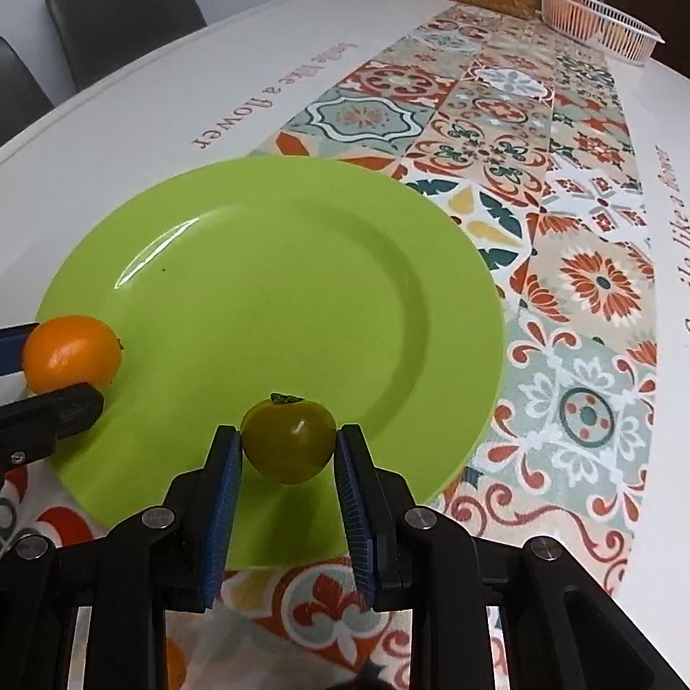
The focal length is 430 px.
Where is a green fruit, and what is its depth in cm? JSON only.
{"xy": [287, 434], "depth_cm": 10.8}
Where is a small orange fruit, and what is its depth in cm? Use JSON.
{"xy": [68, 349], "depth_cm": 13.6}
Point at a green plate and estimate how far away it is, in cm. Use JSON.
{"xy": [241, 281], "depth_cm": 21.0}
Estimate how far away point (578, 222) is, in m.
0.228
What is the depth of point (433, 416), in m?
0.150
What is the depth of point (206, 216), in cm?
23.2
